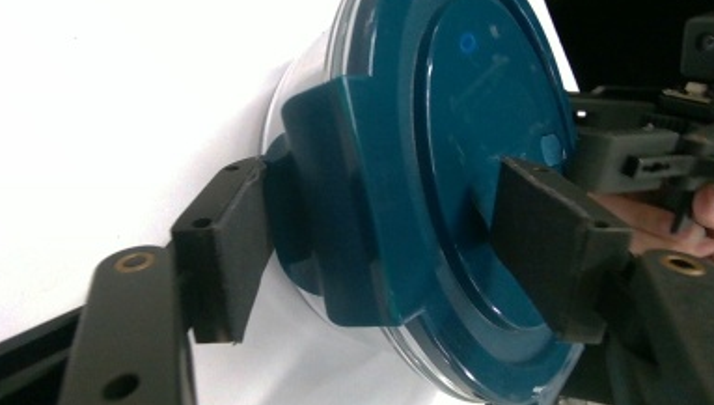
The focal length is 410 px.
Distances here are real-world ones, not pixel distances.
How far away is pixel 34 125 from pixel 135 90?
0.027 m

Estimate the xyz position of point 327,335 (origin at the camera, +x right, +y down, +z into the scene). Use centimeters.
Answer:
(-1.1, 4.9, 15.1)

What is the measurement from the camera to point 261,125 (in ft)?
0.482

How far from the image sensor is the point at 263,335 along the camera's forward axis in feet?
0.437

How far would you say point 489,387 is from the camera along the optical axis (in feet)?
0.312

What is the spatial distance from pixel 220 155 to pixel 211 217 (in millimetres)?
65

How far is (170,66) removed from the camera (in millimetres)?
126

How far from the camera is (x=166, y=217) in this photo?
11.8 centimetres

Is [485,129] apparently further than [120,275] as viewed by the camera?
Yes

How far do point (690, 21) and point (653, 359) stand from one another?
9.17 inches

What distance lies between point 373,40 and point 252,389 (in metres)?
0.108

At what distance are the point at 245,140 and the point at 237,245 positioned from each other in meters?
0.070

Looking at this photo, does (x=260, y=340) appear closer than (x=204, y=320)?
No

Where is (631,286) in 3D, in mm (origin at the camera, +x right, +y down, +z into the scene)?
(47, 14, 69)

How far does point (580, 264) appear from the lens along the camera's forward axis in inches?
2.93

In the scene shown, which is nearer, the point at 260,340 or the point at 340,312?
the point at 340,312

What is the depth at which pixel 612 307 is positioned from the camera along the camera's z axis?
0.072 m

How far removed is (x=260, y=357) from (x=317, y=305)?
0.090 ft

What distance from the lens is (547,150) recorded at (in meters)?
0.146

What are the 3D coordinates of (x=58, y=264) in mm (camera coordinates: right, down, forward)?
(-73, 15, 98)

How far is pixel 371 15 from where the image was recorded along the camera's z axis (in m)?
0.088

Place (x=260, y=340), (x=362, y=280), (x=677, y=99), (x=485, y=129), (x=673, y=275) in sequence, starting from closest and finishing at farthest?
(x=673, y=275), (x=362, y=280), (x=485, y=129), (x=260, y=340), (x=677, y=99)

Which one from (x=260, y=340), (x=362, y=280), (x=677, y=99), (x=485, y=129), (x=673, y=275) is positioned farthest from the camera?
(x=677, y=99)
